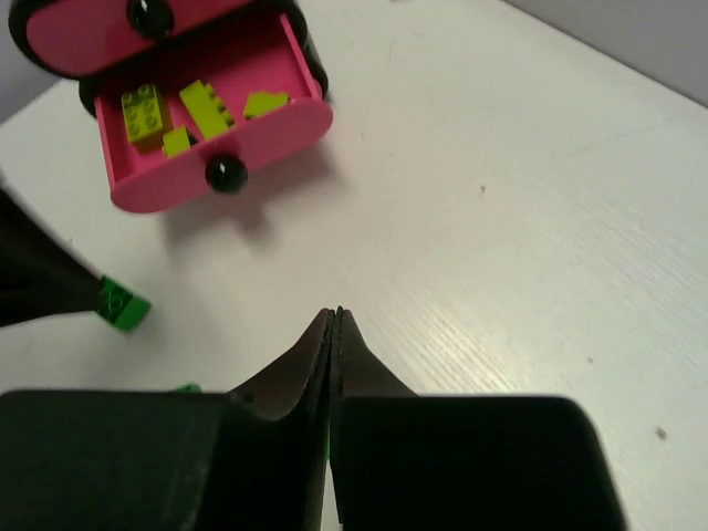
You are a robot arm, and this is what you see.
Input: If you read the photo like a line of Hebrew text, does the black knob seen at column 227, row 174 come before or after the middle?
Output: after
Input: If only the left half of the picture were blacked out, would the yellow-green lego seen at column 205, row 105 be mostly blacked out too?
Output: yes
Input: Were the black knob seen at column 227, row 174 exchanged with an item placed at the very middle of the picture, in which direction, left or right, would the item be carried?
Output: left
